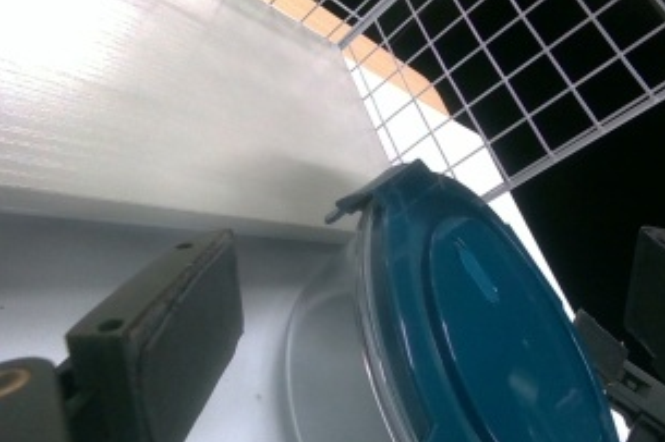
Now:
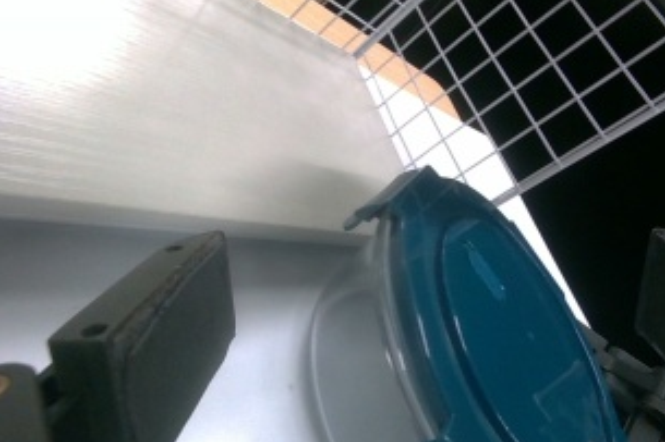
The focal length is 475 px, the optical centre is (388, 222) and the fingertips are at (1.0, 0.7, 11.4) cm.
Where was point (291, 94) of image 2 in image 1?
[272, 85]
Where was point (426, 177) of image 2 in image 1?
[414, 172]
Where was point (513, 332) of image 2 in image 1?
[506, 338]
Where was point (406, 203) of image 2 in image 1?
[390, 199]
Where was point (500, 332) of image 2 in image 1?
[491, 334]
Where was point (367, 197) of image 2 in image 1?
[350, 191]
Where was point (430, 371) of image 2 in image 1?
[412, 379]
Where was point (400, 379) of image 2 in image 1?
[378, 391]
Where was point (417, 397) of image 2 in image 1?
[396, 409]
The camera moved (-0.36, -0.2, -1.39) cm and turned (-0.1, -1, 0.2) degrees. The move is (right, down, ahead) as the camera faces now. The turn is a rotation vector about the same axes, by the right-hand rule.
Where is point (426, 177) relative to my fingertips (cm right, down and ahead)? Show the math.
Match in image 1: (414, 172)
Lens distortion: small
With the camera's turn undone = (414, 172) rotated by (0.1, 1, -0.2) degrees = (422, 171)
Parallax in y = 171 - 177 = -6 px, too small to triangulate
Estimated depth ≈ 18.6 cm
Right of the camera = (x - centre x) * depth / focal length = (426 - 388) * 18.6 / 475 = 1.5 cm
Down from the camera = (y - centre y) * depth / focal length = (177 - 222) * 18.6 / 475 = -1.8 cm
From the fingertips = (right, down, depth) - fingertips = (1.5, -1.8, 18.6) - (1.0, 0.7, 11.4) = (0.5, -2.5, 7.2) cm
Would closing now pinch that exact spot? no
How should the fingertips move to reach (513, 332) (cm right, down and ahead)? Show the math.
Match in image 1: (506, 338)
Lens distortion: small
With the camera's turn undone = (506, 338) rotated by (0.1, 1, -0.2) degrees = (515, 337)
Parallax in y = 337 - 332 = 5 px, too small to triangulate
Estimated depth ≈ 17.2 cm
Right of the camera = (x - centre x) * depth / focal length = (513 - 388) * 17.2 / 475 = 4.5 cm
Down from the camera = (y - centre y) * depth / focal length = (332 - 222) * 17.2 / 475 = 4.0 cm
From the fingertips = (right, down, depth) - fingertips = (4.5, 4.0, 17.2) - (1.0, 0.7, 11.4) = (3.5, 3.3, 5.8) cm
Would closing now pinch that exact spot? no
